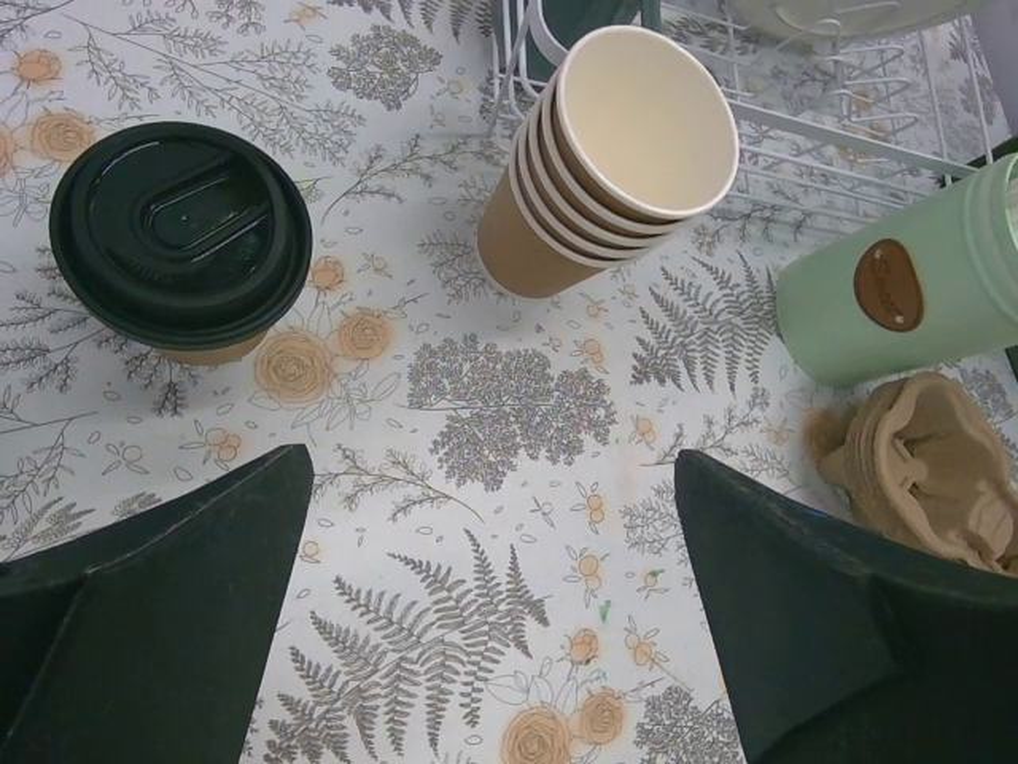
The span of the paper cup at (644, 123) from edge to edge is 8.6 cm.
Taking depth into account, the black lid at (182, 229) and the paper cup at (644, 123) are 18.6 cm apart.
